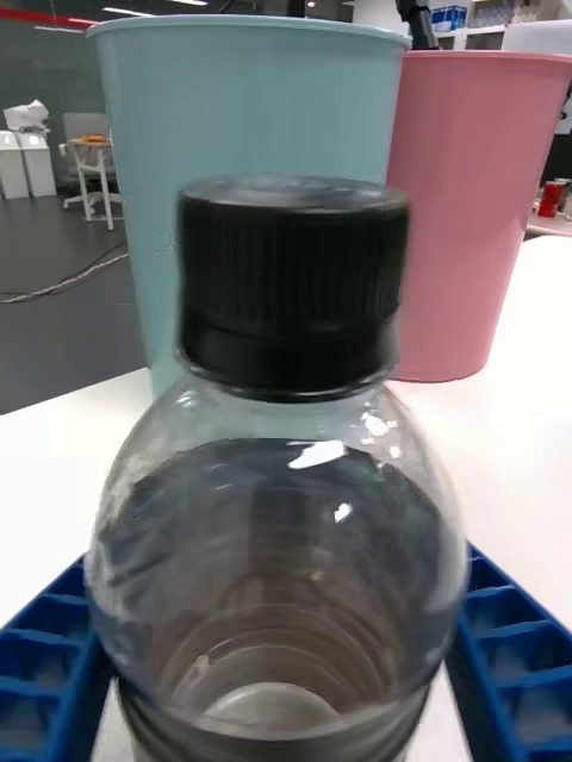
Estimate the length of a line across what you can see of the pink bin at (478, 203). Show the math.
True size ≈ 22.2 cm
Edge pixels: (445, 381), (489, 51)
Size in the image = √((489 − 445)² + (381 − 51)²) = 333 px
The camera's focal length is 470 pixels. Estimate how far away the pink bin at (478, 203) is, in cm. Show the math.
Distance from the camera = focal length × true size ÷ size in the image = 470 × 22.2 ÷ 333 = 31.3 cm
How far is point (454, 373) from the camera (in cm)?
38.0
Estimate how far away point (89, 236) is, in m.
4.049
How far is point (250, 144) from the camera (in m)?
0.200
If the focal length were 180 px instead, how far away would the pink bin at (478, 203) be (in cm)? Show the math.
Distance from the camera = focal length × true size ÷ size in the image = 180 × 22.2 ÷ 333 = 12.0 cm
